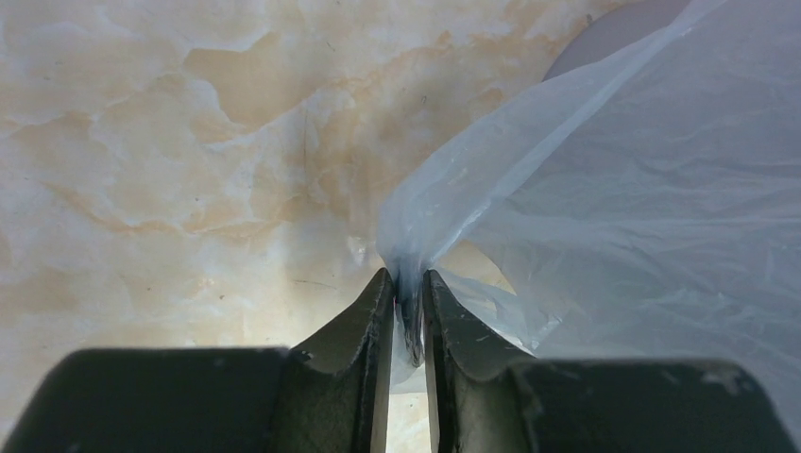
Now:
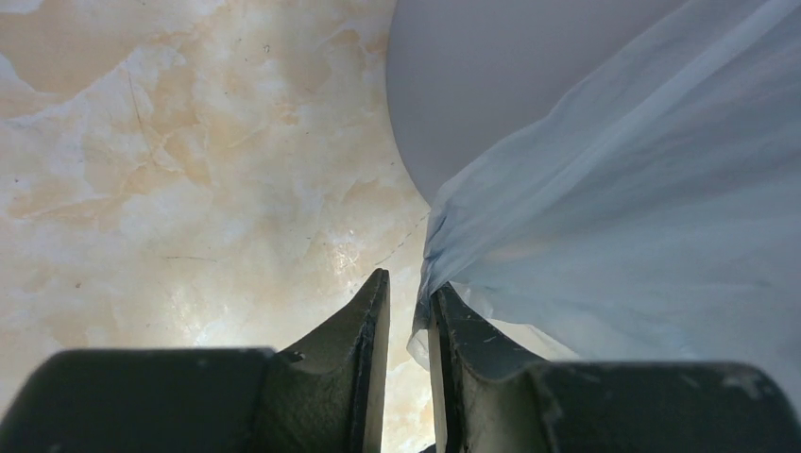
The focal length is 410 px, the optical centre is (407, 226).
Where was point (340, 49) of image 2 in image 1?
[484, 106]
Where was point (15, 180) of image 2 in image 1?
[196, 199]
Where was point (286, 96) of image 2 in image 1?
[429, 145]
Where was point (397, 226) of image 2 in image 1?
[490, 272]
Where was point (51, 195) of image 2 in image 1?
[219, 215]
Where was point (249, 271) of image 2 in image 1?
hidden
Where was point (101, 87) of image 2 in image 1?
[281, 122]
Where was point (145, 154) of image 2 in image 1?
[302, 186]
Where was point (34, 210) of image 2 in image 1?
[203, 227]
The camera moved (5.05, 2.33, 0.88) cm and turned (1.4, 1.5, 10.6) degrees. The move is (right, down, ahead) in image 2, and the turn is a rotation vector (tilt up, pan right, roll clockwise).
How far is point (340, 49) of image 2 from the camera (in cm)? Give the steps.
Match in image 1: (484, 106)
Lens distortion: small
Corrected for the turn = (484, 106) rotated by (-1.4, -1.5, -10.6) degrees = (450, 106)
Shift in x = 450 - 340 = 110 px
Pixels from centre = 450 - 407 = 43 px
Depth = (focal length × move right - pixels from centre × move ahead) / shift = (410 × 5.05 - 43 × 0.88) / 110 = (2070.5 - 37.84) / 110 = 2032.66 / 110 = 18.5 cm
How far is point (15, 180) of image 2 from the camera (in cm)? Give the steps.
Match in image 1: (196, 199)
Lens distortion: small
Corrected for the turn = (196, 199) rotated by (-1.4, -1.5, -10.6) degrees = (182, 249)
Shift in x = 182 - 15 = 167 px
Pixels from centre = 182 - 407 = -225 px
Depth = (focal length × move right - pixels from centre × move ahead) / shift = (410 × 5.05 - (-225) × 0.88) / 167 = (2070.5 - (-198)) / 167 = 2268.5 / 167 = 13.6 cm
